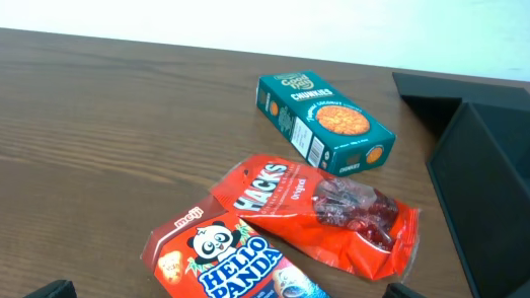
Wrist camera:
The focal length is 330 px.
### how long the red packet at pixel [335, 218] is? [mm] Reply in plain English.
Roughly 160 mm.

